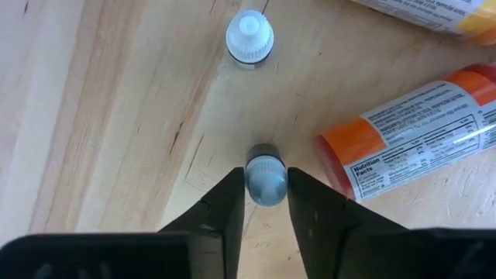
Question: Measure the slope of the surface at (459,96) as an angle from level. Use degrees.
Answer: 44°

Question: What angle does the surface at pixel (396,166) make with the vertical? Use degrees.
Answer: 86°

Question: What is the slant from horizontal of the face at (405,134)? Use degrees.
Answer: 23°

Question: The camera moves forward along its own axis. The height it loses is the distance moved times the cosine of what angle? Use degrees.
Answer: 10°

